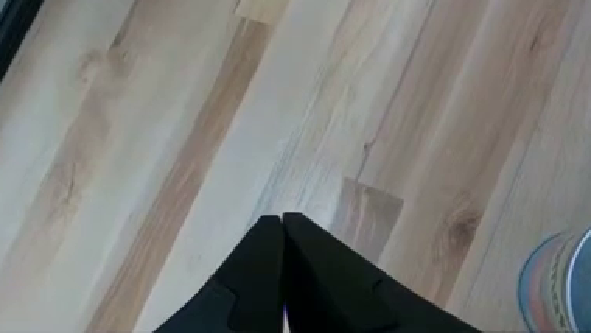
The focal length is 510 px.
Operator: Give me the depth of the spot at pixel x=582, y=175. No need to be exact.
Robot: 31 cm
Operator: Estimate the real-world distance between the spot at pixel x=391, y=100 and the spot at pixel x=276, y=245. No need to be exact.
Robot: 27 cm
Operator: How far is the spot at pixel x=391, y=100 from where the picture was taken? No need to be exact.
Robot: 34 cm
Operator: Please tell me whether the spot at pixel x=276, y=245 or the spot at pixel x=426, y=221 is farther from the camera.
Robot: the spot at pixel x=426, y=221
